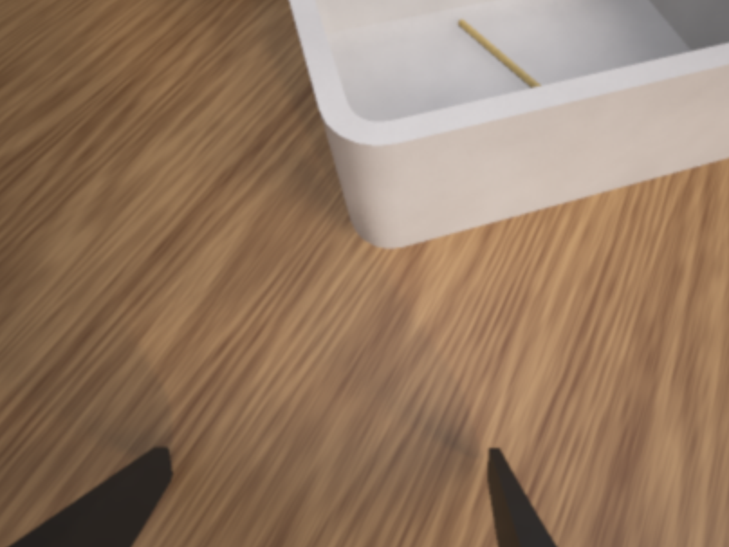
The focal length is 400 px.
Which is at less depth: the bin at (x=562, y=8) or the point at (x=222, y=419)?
point at (x=222, y=419)
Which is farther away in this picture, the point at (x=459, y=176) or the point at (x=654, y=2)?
point at (x=654, y=2)
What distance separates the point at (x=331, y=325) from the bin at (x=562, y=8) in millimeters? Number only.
190
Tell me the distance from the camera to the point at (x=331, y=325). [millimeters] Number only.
141
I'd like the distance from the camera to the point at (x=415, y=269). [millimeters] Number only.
145
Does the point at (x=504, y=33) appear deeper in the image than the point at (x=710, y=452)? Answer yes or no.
Yes
